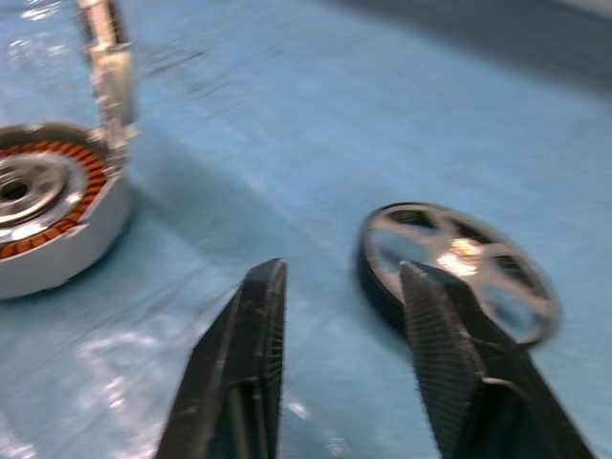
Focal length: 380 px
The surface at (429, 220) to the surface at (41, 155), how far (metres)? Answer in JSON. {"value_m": 0.192}
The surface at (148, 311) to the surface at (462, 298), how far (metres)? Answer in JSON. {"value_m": 0.136}
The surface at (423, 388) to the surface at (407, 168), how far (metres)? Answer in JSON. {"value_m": 0.170}
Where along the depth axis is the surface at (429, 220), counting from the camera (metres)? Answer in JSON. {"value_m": 0.185}
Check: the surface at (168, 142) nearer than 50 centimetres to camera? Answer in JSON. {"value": true}
